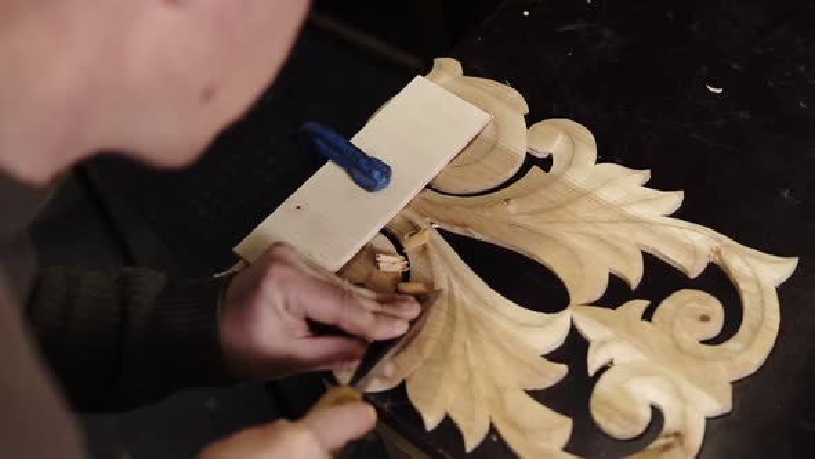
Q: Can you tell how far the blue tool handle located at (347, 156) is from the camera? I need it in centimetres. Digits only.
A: 113.4
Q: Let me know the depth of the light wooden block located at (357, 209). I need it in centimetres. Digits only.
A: 111.2
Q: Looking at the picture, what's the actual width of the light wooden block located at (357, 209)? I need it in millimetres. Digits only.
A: 69
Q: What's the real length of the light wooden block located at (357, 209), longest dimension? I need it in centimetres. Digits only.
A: 22.4
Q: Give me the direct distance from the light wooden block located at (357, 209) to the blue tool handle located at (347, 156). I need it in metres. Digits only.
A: 0.050
